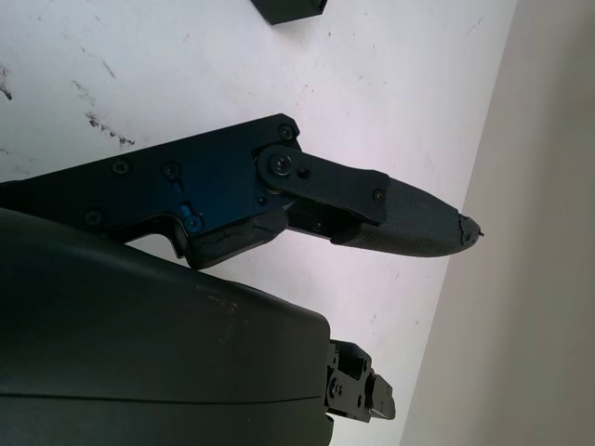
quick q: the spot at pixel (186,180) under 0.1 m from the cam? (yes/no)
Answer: yes
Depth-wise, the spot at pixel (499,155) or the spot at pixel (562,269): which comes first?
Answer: the spot at pixel (562,269)
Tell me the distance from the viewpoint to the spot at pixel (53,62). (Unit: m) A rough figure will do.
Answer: 0.14 m
